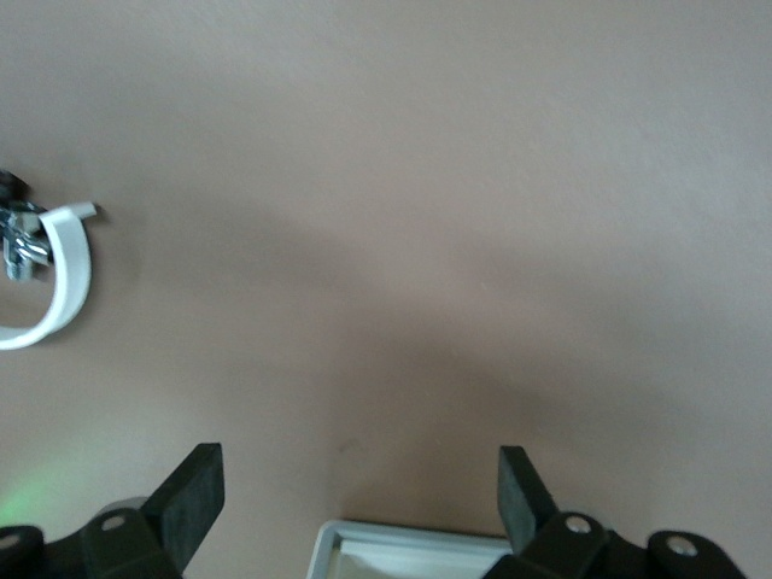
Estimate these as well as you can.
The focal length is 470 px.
[INFO] gripper lateral delta to the strip at pixel column 66, row 284: left 22.8 centimeters
[INFO] jaw tips to the strip at pixel column 66, row 284 forward along the gripper's axis: 18.2 centimeters
[INFO] up/down move to align with the strip at pixel column 66, row 284 (tool frame): up 5.4 centimeters
